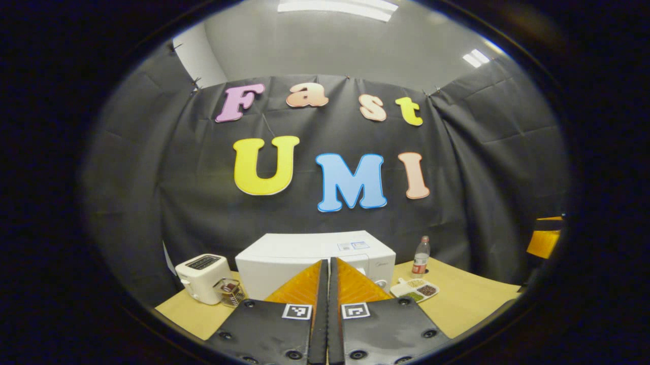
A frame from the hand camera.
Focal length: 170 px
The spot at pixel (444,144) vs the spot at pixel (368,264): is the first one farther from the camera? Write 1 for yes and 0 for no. 1
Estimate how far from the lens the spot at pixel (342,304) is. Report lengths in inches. 2.7 inches, roughly.
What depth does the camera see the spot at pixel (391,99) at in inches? Around 37.4 inches.
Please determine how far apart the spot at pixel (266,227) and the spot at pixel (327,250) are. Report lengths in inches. Just about 15.5 inches.
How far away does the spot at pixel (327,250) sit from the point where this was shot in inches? 17.0 inches, roughly.
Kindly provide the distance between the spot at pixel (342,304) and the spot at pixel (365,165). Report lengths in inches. Estimated: 31.9 inches.
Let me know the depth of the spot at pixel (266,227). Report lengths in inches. It's 27.7 inches away.
